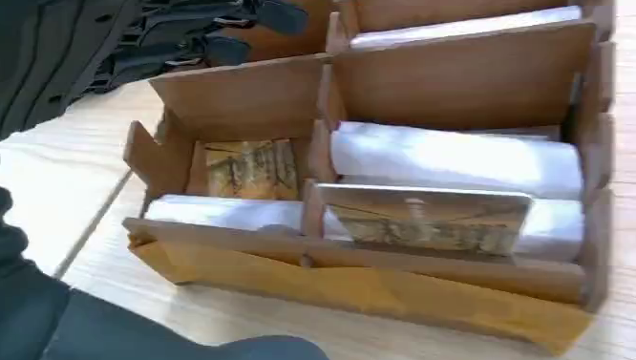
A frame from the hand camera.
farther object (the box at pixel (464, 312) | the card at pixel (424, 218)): box
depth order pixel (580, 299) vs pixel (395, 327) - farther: pixel (395, 327)
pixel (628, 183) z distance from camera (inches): 8.5
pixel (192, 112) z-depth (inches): 8.8
